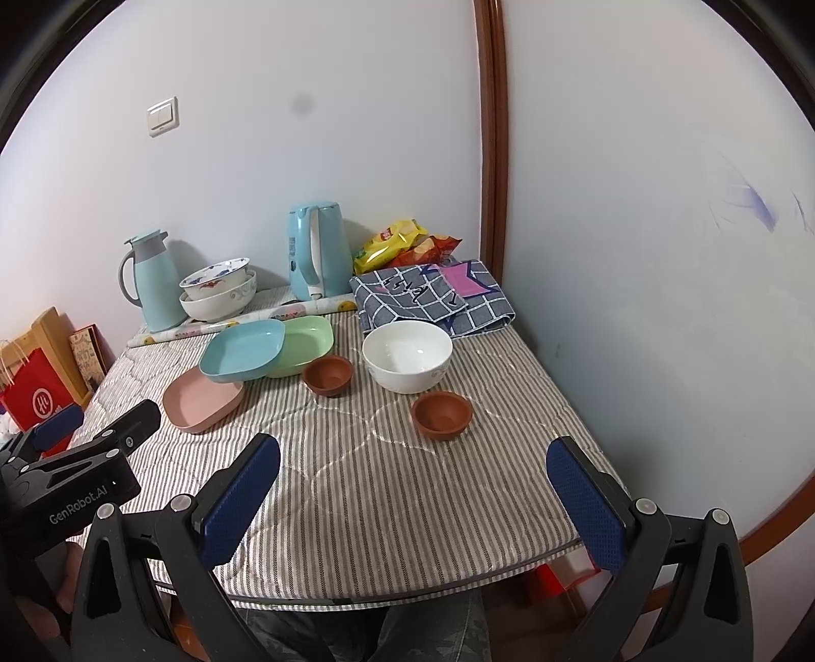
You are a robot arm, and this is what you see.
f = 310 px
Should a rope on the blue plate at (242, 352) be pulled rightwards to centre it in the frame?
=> yes
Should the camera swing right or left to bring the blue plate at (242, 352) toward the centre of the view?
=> left
